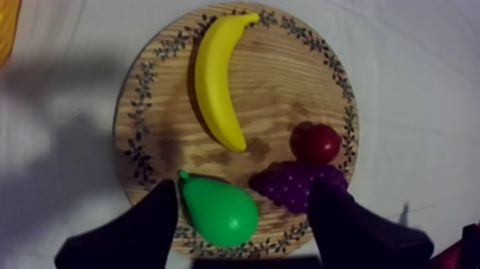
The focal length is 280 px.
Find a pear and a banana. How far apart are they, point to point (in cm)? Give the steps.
Pear: at (218, 212), depth ≈ 25.9 cm
Banana: at (214, 86), depth ≈ 26.8 cm
Offset in the image plane ≈ 12.2 cm
Depth offset = 26.8 - 25.9 = 0.9 cm
Total distance = √(offset in the image plane² + depth offset²) = √(12.2² + 0.9²) = 12.2 cm
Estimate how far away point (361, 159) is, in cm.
40.6
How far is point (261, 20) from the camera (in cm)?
31.6
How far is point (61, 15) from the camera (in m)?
0.24
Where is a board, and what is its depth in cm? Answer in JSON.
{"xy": [143, 107], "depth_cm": 27.2}
